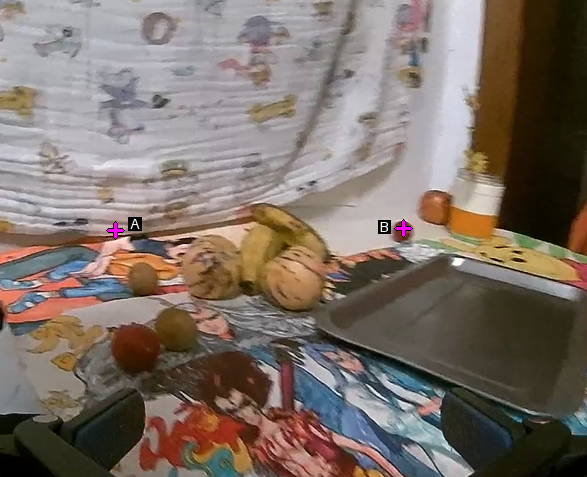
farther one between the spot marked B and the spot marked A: The spot marked B
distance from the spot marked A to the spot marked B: 388 millimetres
